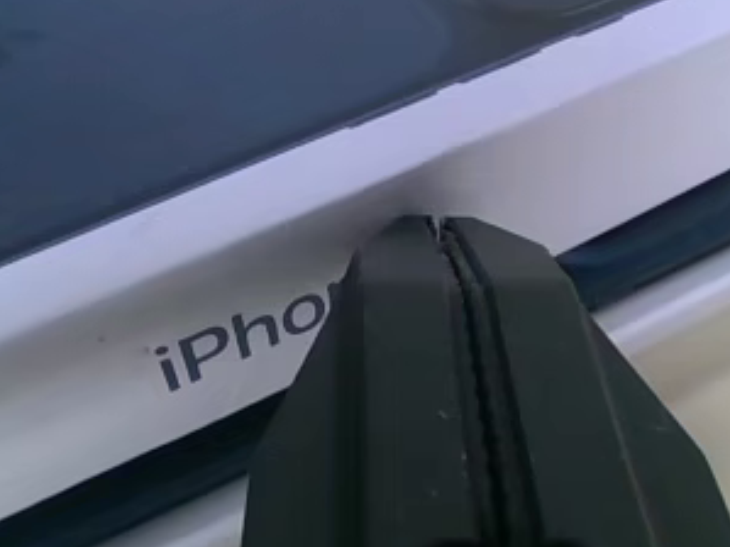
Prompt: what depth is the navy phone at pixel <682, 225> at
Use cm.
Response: 12.0

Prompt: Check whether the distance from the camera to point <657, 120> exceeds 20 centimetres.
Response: no

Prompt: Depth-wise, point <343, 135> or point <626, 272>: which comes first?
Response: point <343, 135>

